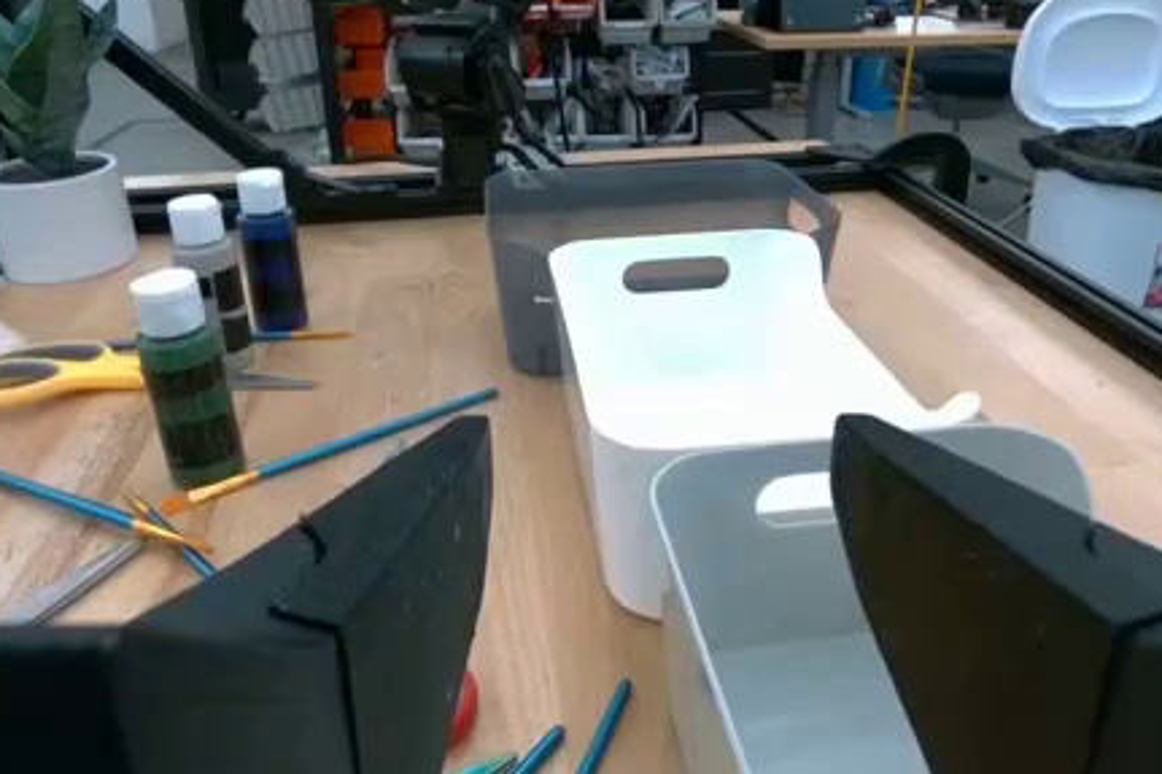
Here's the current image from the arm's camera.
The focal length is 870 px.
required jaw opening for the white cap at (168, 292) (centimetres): 2.7
